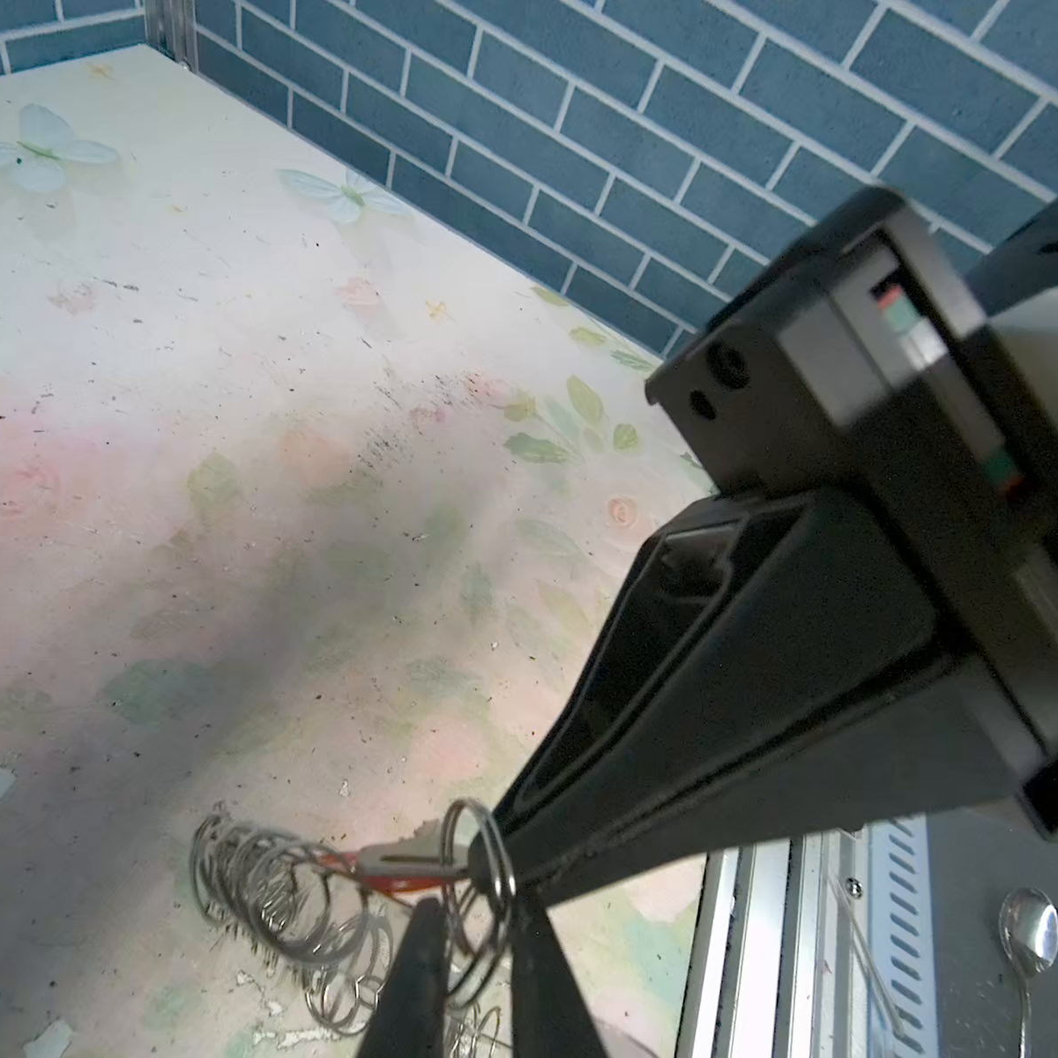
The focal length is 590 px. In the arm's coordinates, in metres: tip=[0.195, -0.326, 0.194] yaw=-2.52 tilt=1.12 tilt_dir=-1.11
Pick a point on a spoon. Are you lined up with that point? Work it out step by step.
Spoon: pixel (1028, 923)
Where the gripper would land, going straight down: (337, 976)
Gap right in the image ≈ 0.389 m
Gap up in the image ≈ 0.026 m
Image right, in the arm's axes = (cos(yaw), sin(yaw)) = (cos(-2.52), sin(-2.52)) = (-0.813, -0.582)
Image up, in the arm's axes = (-sin(yaw), cos(yaw)) = (0.582, -0.813)
Move = gap right * image right + gap up * image up = 0.389 * (-0.813, -0.582) + 0.026 * (0.582, -0.813) = (-0.301, -0.248) m
Target = tip + move = (0.195, -0.326) + (-0.301, -0.248) = (-0.106, -0.574) m
Length of the move = sqrt((-0.301)^2 + (-0.248)^2) = 0.390 m
Lined up (within 0.02 m)? 0.390 >= 0.02, so no
